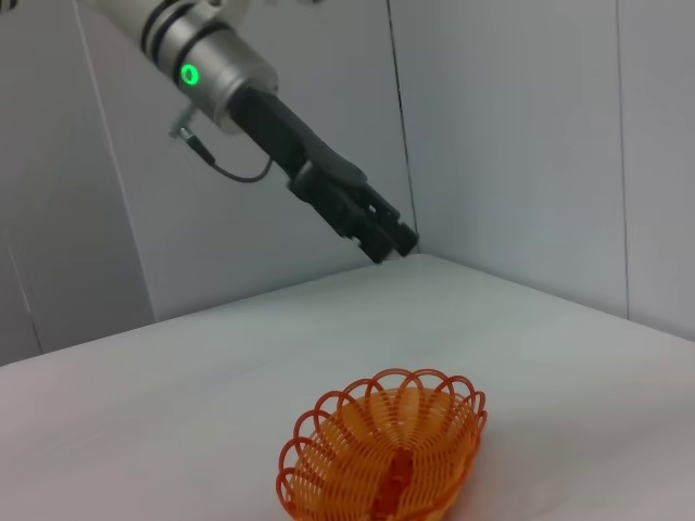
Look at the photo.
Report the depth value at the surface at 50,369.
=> About 76.2 cm
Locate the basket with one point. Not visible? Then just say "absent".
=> 381,459
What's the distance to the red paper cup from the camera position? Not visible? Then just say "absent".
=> absent
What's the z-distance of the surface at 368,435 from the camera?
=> About 44.1 cm
